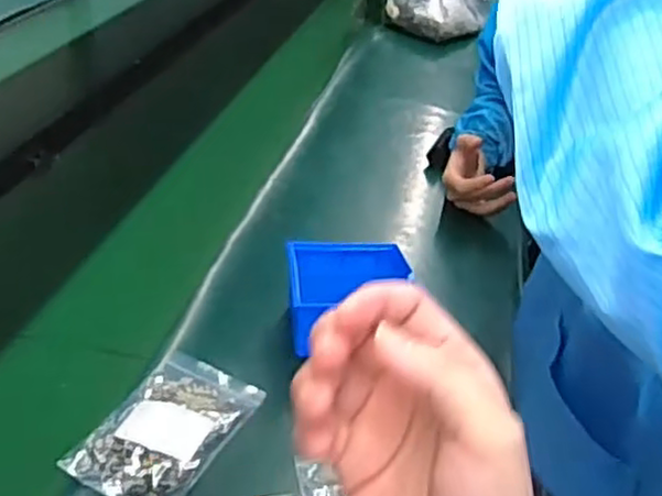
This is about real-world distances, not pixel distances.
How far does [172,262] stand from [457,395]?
25.73 inches

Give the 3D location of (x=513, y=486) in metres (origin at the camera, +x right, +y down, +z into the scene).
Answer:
(0.063, 0.081, 0.259)

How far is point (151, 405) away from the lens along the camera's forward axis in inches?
26.62

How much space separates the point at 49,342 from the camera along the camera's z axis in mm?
736

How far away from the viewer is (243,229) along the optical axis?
2.982 feet

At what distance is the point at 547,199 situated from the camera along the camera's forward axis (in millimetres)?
311

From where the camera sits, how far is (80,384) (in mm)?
723

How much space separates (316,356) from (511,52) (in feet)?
0.501

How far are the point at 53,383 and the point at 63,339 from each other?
0.048m

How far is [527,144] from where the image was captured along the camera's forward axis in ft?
1.021

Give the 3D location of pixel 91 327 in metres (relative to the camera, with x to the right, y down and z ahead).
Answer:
(-0.229, 0.075, 0.768)

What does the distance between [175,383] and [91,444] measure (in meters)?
0.095

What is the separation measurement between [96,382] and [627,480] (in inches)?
19.48

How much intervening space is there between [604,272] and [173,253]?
2.196 ft

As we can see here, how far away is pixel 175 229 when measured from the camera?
0.920m

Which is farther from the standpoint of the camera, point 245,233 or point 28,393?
point 245,233

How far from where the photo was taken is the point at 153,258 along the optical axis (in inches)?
34.44

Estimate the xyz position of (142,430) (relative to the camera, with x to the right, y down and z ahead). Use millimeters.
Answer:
(-151, 148, 649)

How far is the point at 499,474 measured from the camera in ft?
0.840
